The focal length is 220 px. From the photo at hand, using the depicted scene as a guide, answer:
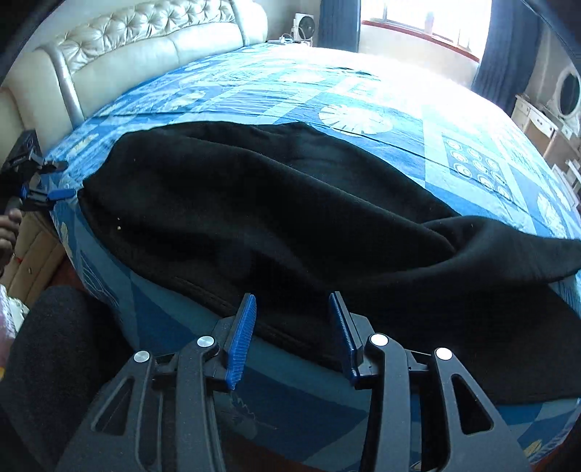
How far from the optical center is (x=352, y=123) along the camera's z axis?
30.7cm

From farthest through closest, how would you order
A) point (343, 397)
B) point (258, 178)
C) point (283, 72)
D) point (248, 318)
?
point (283, 72), point (258, 178), point (343, 397), point (248, 318)

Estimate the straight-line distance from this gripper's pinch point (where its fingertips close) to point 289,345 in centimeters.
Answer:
2.8

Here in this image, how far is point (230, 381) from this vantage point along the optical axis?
0.200 feet

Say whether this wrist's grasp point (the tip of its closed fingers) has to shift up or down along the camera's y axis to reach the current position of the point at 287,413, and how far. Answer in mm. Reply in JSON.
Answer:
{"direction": "down", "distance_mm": 71}

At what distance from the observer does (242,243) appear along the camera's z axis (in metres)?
0.153

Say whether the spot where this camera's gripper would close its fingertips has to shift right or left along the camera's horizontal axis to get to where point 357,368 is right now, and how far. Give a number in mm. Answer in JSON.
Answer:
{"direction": "right", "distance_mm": 21}

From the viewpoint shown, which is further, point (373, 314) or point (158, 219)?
point (158, 219)

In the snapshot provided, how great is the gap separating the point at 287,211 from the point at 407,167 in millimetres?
188

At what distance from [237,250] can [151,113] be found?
533mm

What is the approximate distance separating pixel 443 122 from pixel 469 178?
0.229 m

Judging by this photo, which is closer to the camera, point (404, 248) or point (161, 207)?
point (404, 248)

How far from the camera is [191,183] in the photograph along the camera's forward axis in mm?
179

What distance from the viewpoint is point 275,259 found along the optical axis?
14.7cm

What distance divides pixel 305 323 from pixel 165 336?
0.108 m

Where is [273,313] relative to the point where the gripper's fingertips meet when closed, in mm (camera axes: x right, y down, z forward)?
(-14, 10, 15)

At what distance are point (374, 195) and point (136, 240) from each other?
0.742 feet

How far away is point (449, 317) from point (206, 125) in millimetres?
322

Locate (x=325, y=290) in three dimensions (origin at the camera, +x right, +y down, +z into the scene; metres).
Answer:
(0.021, 0.030, 0.141)

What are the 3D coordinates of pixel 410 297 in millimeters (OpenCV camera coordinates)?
(73, 33, 123)

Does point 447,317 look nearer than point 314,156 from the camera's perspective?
Yes

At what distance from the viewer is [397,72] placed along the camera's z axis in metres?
0.683

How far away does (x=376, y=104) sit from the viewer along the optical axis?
0.381 metres

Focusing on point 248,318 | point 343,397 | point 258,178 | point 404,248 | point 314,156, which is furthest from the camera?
point 314,156

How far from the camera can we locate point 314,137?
237 mm

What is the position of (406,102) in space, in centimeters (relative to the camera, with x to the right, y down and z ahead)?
(28.0, -35.1, 41.7)

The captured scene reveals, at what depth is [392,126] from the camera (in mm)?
315
